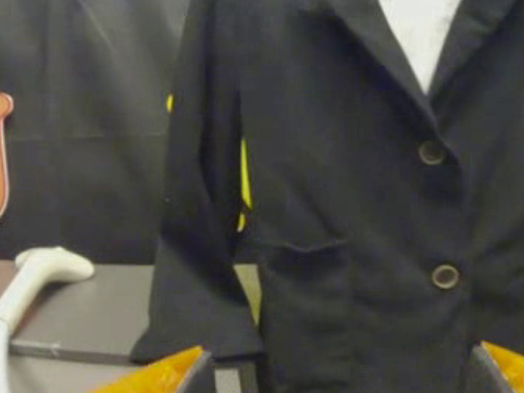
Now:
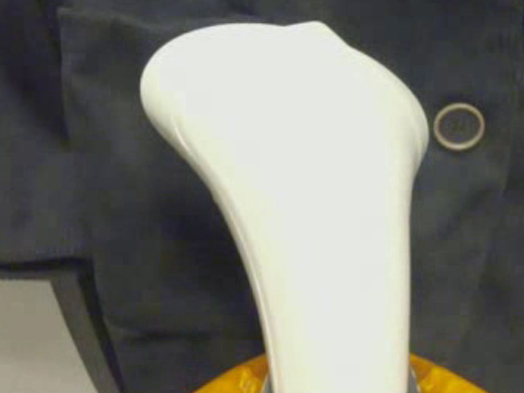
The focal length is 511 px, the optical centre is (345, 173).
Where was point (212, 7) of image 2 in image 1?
[324, 236]
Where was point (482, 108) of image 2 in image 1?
[455, 266]
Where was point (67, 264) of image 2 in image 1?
[249, 357]
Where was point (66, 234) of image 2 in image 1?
[249, 342]
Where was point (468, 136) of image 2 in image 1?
[450, 280]
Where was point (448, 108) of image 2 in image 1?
[438, 269]
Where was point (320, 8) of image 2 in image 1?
[374, 232]
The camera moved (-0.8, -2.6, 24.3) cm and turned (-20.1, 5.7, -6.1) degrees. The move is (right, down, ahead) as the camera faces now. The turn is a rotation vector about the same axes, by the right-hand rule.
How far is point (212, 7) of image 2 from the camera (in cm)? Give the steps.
Match in image 1: (324, 236)
Lens distortion: too large to triangulate
Depth ≈ 17.7 cm
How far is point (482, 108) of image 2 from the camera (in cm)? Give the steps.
Match in image 1: (455, 266)
Lens distortion: too large to triangulate
Depth ≈ 20.7 cm
